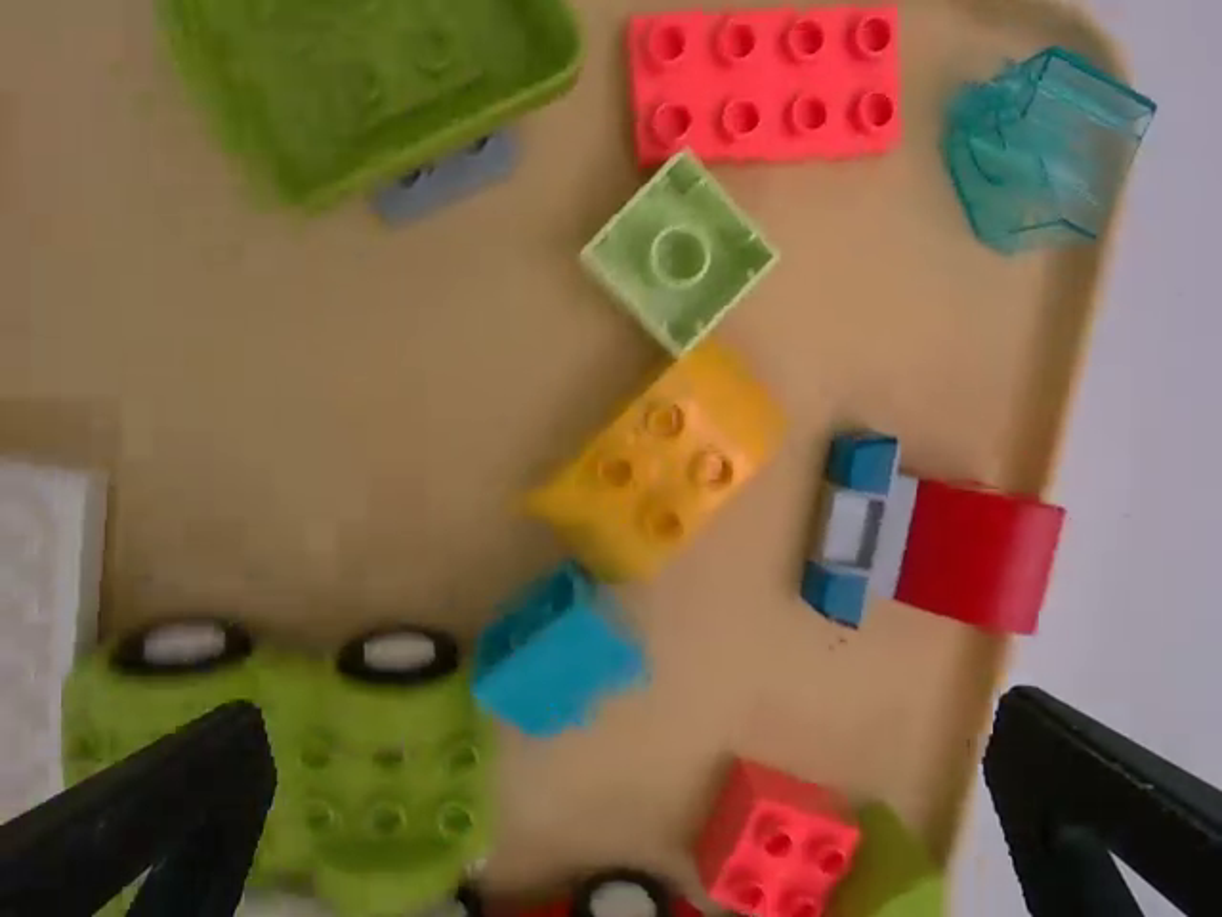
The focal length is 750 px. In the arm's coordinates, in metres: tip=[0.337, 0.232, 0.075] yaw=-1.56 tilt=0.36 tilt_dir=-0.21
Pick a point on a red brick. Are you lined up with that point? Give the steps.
Red brick: pixel (766, 81)
Where the gripper would land: (600, 570)
Gap right in the picture ≈ 0.040 m
Gap up in the picture ≈ 0.114 m
Picture right, in the arm's axes = (cos(yaw), sin(yaw)) = (cos(-1.56), sin(-1.56)) = (0.011, -1.000)
Picture up, in the arm's axes = (-sin(yaw), cos(yaw)) = (1.000, 0.011)
Move = gap right × picture right + gap up × picture up = 0.040 × (0.011, -1.000) + 0.114 × (1.000, 0.011) = (0.114, -0.039) m
New position = tip + move = (0.337, 0.232) + (0.114, -0.039) = (0.451, 0.193) m
Distance to move = √(0.114² + (-0.039)²) = 0.120 m
Lined up (within 0.02 m)? 0.120 ≥ 0.02, so no
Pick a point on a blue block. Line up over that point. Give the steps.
Blue block: pixel (554, 656)
Where the gripper would land: (600, 570)
Gap right in the picture ≈ -0.011 m
Gap up in the picture ≈ -0.017 m
Picture right, in the arm's axes = (cos(yaw), sin(yaw)) = (cos(-1.56), sin(-1.56)) = (0.011, -1.000)
Picture up, in the arm's axes = (-sin(yaw), cos(yaw)) = (1.000, 0.011)
Move = gap right × picture right + gap up × picture up = -0.011 × (0.011, -1.000) + (-0.017) × (1.000, 0.011) = (-0.017, 0.011) m
New position = tip + move = (0.337, 0.232) + (-0.017, 0.011) = (0.320, 0.243) m
Distance to move = √((-0.017)² + 0.011²) = 0.02025 m
Lined up before moving (within 0.02 m)? 0.02025 ≥ 0.02, so no
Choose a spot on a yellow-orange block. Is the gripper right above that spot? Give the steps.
Yellow-orange block: pixel (659, 465)
Where the gripper would land: (600, 570)
Gap right in the picture ≈ 0.014 m
Gap up in the picture ≈ 0.026 m
Picture right, in the arm's axes = (cos(yaw), sin(yaw)) = (cos(-1.56), sin(-1.56)) = (0.011, -1.000)
Picture up, in the arm's axes = (-sin(yaw), cos(yaw)) = (1.000, 0.011)
Move = gap right × picture right + gap up × picture up = 0.014 × (0.011, -1.000) + 0.026 × (1.000, 0.011) = (0.026, -0.014) m
New position = tip + move = (0.337, 0.232) + (0.026, -0.014) = (0.363, 0.218) m
Distance to move = √(0.026² + (-0.014)²) = 0.030 m
Lined up (within 0.02 m)? 0.030 ≥ 0.02, so no
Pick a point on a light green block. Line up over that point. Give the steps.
Light green block: pixel (682, 253)
Where the gripper would land: (600, 570)
Gap right in the picture ≈ 0.019 m
Gap up in the picture ≈ 0.074 m
Picture right, in the arm's axes = (cos(yaw), sin(yaw)) = (cos(-1.56), sin(-1.56)) = (0.011, -1.000)
Picture up, in the arm's axes = (-sin(yaw), cos(yaw)) = (1.000, 0.011)
Move = gap right × picture right + gap up × picture up = 0.019 × (0.011, -1.000) + 0.074 × (1.000, 0.011) = (0.074, -0.018) m
New position = tip + move = (0.337, 0.232) + (0.074, -0.018) = (0.411, 0.214) m
Distance to move = √(0.074² + (-0.018)²) = 0.076 m
Lined up before moving (within 0.02 m)? 0.076 ≥ 0.02, so no
